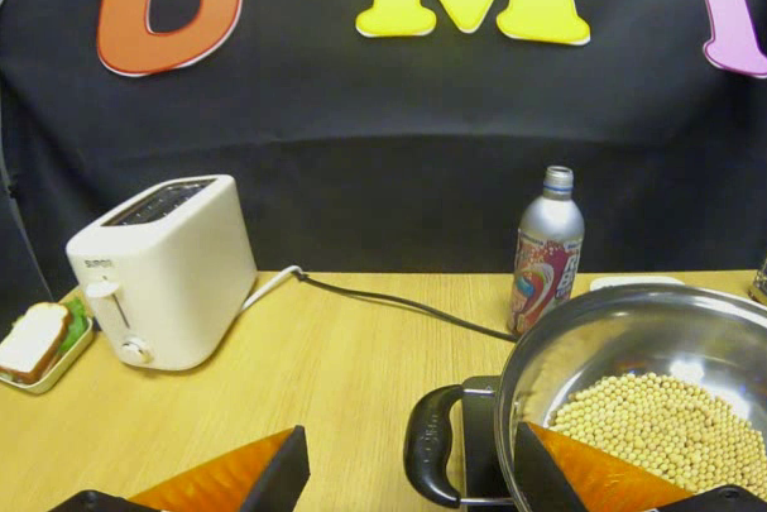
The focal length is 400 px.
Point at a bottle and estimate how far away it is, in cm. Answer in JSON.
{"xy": [546, 253], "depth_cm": 32.6}
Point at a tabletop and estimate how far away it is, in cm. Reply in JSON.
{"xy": [321, 373], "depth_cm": 34.3}
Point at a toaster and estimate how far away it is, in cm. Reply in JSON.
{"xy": [163, 272], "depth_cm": 28.6}
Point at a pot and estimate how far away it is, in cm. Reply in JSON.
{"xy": [688, 398], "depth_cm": 22.8}
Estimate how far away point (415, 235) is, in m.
0.592
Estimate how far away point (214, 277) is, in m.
0.368
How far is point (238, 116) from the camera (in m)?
0.502
